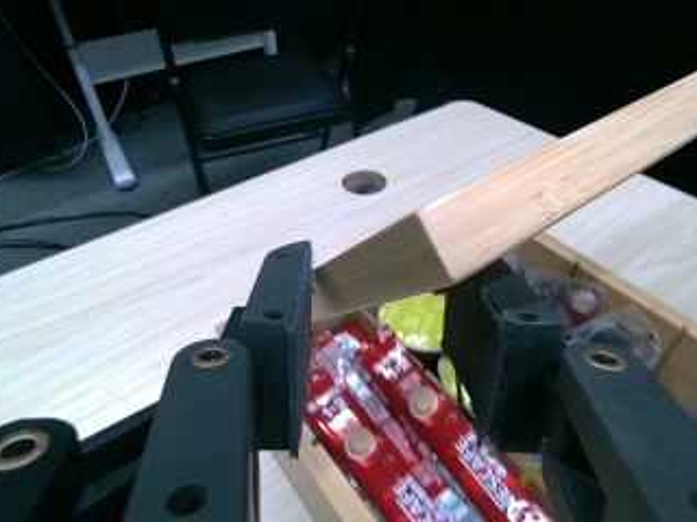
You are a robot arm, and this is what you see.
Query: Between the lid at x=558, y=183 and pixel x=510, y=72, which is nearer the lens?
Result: the lid at x=558, y=183
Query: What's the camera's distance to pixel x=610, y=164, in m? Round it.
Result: 0.09 m
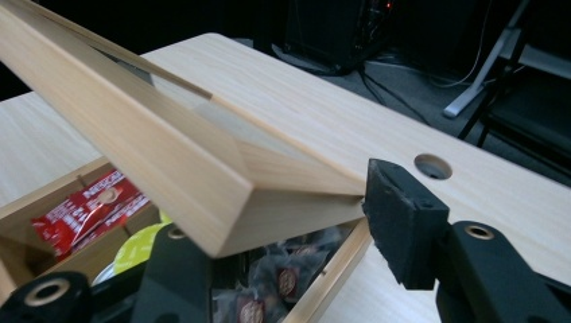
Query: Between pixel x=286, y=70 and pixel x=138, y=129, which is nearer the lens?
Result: pixel x=138, y=129
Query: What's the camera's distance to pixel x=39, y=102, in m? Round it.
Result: 0.44 m
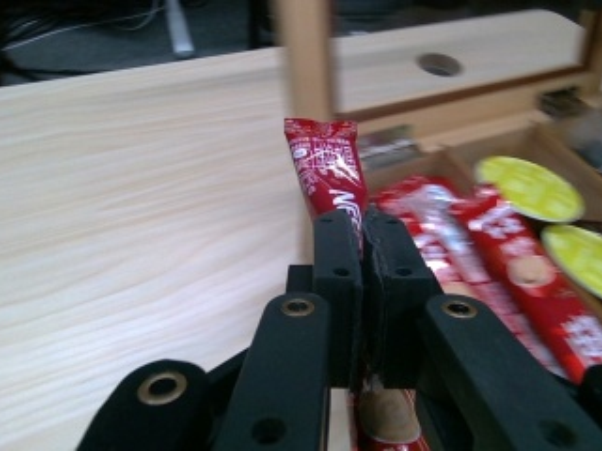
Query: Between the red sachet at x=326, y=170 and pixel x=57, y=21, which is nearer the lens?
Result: the red sachet at x=326, y=170
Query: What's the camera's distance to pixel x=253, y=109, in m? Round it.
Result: 0.36 m
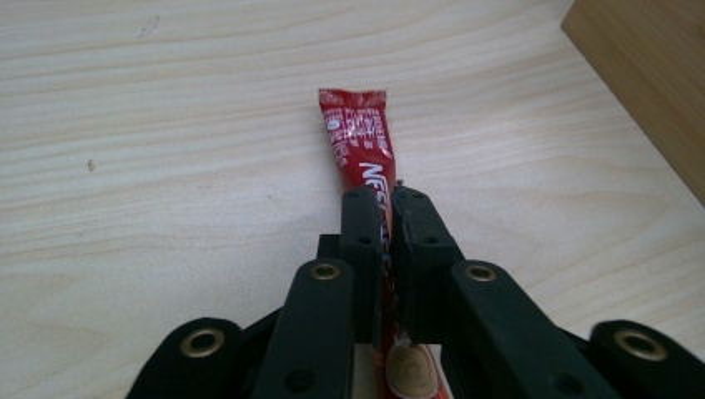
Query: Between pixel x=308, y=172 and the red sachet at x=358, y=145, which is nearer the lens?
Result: the red sachet at x=358, y=145
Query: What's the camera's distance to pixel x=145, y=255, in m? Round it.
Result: 0.12 m
